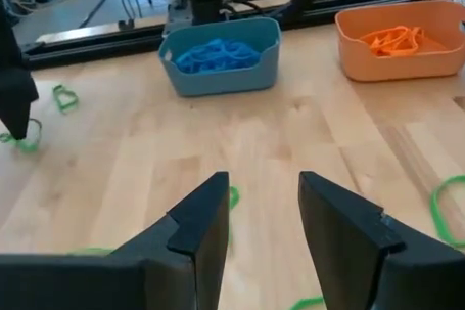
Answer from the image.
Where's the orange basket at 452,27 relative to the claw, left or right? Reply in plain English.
To grasp the orange basket at 452,27, the jaws have to slide right.
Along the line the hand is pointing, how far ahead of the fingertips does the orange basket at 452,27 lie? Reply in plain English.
The remaining forward travel before the fingers are even with the orange basket at 452,27 is 339 mm.
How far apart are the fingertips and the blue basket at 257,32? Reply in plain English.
Right now, the blue basket at 257,32 is 390 mm from the gripper tips.
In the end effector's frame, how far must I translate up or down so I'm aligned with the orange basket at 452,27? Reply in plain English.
For the arm to point straight at the orange basket at 452,27, its up/down shift in the end effector's frame is 42 mm up.
